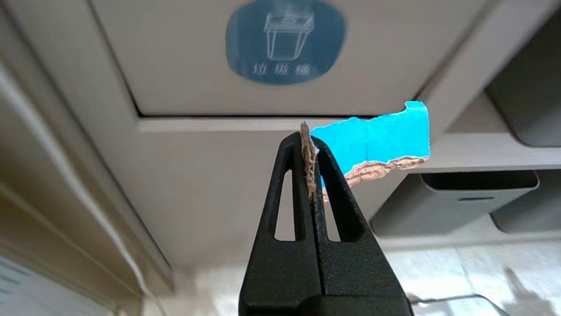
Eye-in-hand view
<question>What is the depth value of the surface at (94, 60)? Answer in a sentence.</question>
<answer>In camera coordinates, the surface at (94, 60) has a depth of 242 mm.</answer>
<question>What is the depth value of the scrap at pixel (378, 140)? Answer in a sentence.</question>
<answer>In camera coordinates, the scrap at pixel (378, 140) has a depth of 139 mm.</answer>
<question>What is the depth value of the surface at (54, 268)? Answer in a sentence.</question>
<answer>In camera coordinates, the surface at (54, 268) has a depth of 425 mm.</answer>
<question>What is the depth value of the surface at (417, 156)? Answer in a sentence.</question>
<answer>In camera coordinates, the surface at (417, 156) has a depth of 143 mm.</answer>
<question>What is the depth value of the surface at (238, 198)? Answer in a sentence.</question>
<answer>In camera coordinates, the surface at (238, 198) has a depth of 486 mm.</answer>
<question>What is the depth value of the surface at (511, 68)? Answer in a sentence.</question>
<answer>In camera coordinates, the surface at (511, 68) has a depth of 536 mm.</answer>
